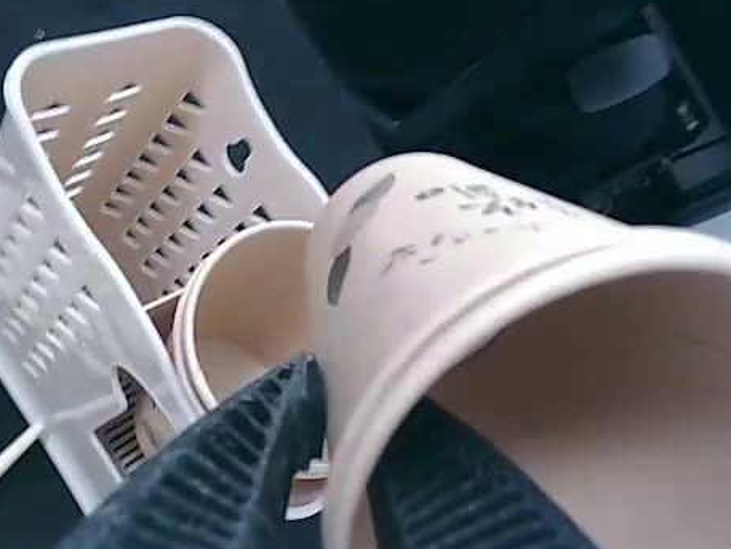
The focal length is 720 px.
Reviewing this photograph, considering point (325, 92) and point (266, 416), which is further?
point (325, 92)

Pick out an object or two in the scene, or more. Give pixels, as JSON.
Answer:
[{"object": "paper cup", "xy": [570, 365]}]

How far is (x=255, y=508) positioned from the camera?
96 millimetres

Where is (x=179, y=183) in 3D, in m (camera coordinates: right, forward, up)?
(-0.077, 0.303, 0.038)

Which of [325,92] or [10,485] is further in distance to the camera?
[325,92]

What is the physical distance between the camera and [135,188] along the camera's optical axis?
0.318m

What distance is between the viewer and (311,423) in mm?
121

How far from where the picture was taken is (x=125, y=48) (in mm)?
236

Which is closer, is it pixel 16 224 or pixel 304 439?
pixel 304 439

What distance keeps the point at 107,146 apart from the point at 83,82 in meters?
0.052

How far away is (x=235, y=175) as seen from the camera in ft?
0.921

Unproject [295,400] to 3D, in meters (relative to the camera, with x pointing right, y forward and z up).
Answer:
(-0.011, 0.117, -0.020)

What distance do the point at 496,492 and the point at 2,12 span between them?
0.375m

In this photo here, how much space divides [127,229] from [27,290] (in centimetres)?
8.1

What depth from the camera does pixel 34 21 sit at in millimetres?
379

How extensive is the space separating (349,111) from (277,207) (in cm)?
22.9

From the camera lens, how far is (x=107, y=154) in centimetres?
29.3

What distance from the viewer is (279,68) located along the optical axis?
46.2cm
